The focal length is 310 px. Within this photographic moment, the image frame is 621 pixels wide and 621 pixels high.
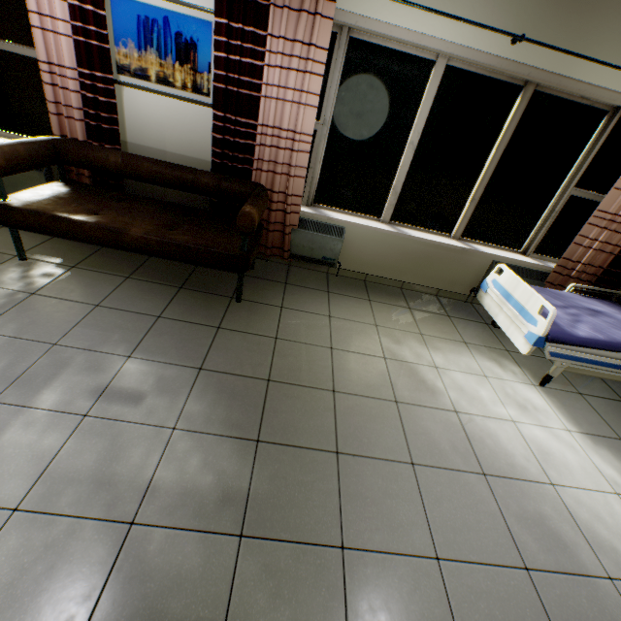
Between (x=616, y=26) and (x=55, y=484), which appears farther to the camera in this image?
(x=616, y=26)

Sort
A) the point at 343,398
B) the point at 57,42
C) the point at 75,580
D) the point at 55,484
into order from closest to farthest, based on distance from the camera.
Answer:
the point at 75,580 < the point at 55,484 < the point at 343,398 < the point at 57,42

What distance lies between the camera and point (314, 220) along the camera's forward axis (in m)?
3.65

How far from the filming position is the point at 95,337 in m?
2.29

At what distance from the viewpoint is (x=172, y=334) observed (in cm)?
249

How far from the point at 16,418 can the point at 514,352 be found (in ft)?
13.8

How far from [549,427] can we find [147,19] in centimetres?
487

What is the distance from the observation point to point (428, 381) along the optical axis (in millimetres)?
2691

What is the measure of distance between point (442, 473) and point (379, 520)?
0.58 metres

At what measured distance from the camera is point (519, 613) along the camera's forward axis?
1.47 metres

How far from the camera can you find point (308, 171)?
11.4 ft

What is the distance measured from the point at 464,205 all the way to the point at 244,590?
4014mm

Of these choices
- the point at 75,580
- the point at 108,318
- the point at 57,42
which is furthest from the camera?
the point at 57,42

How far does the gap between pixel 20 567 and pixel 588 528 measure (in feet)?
9.65

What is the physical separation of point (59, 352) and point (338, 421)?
1.96m

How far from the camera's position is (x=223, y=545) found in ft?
4.70

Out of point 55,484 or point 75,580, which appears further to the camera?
point 55,484

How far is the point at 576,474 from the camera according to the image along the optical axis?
2.21 metres

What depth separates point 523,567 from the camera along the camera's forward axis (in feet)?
5.37

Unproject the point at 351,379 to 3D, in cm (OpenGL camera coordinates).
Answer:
(33, -56, -251)

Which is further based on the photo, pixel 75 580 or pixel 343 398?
pixel 343 398

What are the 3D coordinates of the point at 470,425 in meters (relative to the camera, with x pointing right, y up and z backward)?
(1.22, -0.88, -2.38)

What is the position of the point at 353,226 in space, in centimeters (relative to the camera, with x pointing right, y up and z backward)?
(51, 100, -369)
